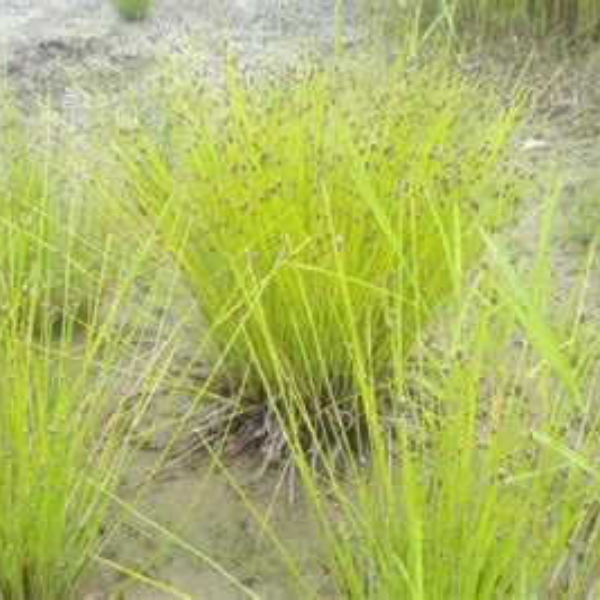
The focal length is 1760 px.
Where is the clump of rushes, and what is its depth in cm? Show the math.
Position in the image: (317, 214)
Opposite edges: (174, 259), (502, 156)
Span in pixels = sqrt((502 - 174)^2 + (259 - 156)^2) = 344 px
True span ≈ 38.0 cm
Distance = focal length * true span / span in pixels = 1760 * 38.0 / 344 = 194.4 cm
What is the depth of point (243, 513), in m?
1.927
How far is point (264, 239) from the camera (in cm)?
189.8
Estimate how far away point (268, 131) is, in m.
1.982
